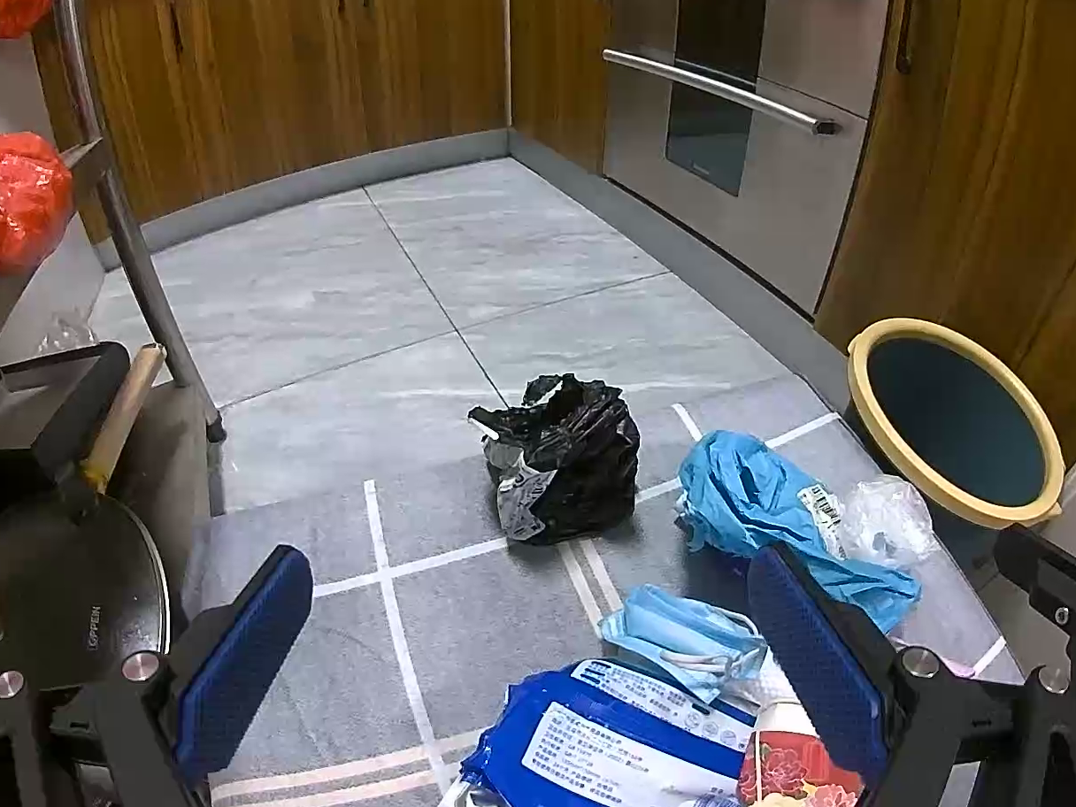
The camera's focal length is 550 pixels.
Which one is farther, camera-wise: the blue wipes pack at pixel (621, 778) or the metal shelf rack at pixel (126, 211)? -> metal shelf rack
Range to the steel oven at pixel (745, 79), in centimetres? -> 64.6
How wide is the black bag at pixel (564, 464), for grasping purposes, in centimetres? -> 9.2
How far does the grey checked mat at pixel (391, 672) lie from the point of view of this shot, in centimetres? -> 27.5
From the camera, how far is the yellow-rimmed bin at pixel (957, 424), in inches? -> 18.6
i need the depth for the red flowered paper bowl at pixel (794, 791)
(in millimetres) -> 164
